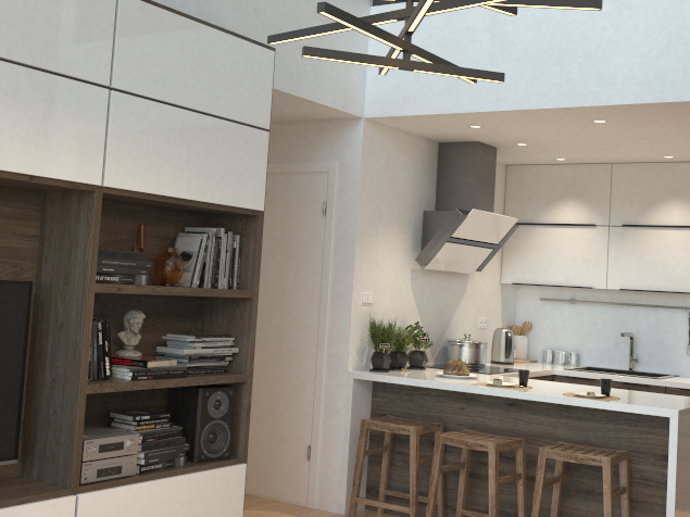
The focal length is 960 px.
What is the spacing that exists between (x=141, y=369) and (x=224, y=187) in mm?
894

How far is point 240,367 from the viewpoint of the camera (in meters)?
4.62

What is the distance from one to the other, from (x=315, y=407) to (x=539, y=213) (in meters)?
2.57

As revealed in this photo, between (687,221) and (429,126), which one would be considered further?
(687,221)

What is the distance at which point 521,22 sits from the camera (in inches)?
210

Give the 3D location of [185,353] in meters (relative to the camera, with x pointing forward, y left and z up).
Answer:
(4.32, 0.71, -0.42)

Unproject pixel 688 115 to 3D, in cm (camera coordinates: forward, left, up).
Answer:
(516, -187, 78)

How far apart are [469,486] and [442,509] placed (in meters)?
0.21

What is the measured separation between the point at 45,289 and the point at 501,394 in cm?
255

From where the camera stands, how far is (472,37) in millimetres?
5513

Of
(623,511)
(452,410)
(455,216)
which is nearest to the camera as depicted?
(623,511)

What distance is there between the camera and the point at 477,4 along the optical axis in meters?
2.55

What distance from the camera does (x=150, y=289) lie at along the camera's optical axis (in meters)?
4.05

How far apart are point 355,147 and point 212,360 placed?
1.96 metres

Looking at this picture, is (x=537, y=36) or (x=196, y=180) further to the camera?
(x=537, y=36)

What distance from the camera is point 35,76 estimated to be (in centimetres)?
351

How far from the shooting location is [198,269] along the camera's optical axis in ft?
14.5

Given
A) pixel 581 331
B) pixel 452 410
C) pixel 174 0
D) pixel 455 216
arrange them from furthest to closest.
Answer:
pixel 581 331, pixel 455 216, pixel 452 410, pixel 174 0

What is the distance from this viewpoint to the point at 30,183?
3.58 meters

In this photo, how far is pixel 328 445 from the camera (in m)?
5.91

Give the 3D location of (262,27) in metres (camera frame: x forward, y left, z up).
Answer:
(5.08, 0.44, 1.22)

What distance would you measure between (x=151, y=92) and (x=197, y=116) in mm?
281

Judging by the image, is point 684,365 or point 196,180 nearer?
point 196,180
